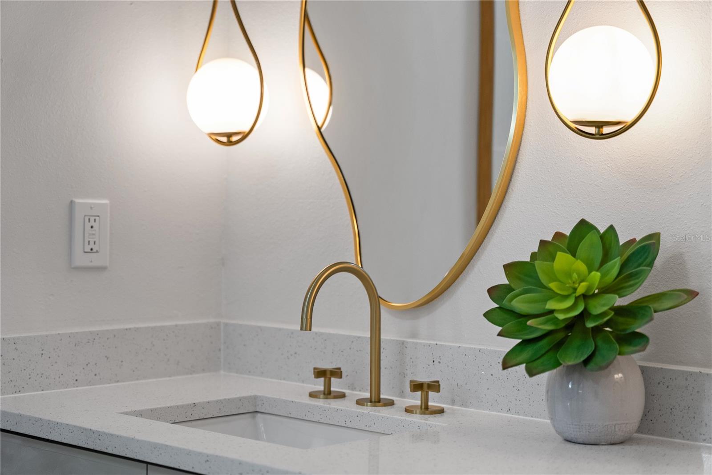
How big is the green succulent plant along its longest side? Reply in plain English.
Looks like 0.28 meters.

is the white outlet cover plate over 0.03 meters wide
yes

Depth reading at the undermount rectangular sink? Reply in plain English.
That's 2.19 meters.

closer one? the green succulent plant / the white outlet cover plate
Reply in plain English.
The green succulent plant is nearer.

How long is the white outlet cover plate, as best you can tell? Reply in plain English.
0.12 meters end to end.

the white ceramic vase how wide
Reply in plain English.
0.14 meters wide.

For a two-finger grasp, how wide is the brass faucet? Reply in plain English.
0.13 meters

Next: overall length of the brass faucet. Reply in plain English.
around 0.25 meters

